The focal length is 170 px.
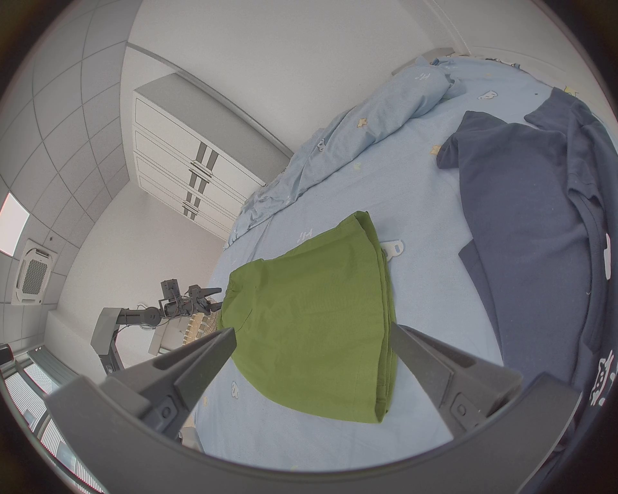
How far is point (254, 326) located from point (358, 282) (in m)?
0.217

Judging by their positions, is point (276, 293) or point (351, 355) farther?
point (276, 293)

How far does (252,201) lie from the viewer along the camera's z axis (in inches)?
39.91

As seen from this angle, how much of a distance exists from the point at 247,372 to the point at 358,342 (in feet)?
0.693

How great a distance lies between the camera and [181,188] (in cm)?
159.3

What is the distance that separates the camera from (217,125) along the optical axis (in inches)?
43.86

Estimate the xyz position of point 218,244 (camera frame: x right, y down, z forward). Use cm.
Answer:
(-145.4, -5.8, 251.0)

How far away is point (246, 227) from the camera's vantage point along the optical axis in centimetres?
95.6

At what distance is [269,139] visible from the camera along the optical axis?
4.732 feet

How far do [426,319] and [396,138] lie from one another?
0.401 meters

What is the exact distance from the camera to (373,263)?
0.697 ft

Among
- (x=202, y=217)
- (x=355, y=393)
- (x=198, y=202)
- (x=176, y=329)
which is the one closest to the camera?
(x=355, y=393)

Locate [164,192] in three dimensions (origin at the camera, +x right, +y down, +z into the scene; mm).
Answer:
(-1906, -731, 1720)

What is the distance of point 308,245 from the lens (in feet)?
0.919

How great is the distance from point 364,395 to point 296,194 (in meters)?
0.595

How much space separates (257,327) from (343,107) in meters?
1.523

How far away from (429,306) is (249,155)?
155.0cm

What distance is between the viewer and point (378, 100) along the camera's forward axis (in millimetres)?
364

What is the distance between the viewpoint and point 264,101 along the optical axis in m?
1.132

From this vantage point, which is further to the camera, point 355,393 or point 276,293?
point 276,293

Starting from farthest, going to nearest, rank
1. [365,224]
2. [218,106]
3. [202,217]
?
[202,217], [218,106], [365,224]

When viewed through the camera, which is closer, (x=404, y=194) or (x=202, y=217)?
(x=404, y=194)

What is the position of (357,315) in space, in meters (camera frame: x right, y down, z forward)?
(0.059, 0.082, 0.190)
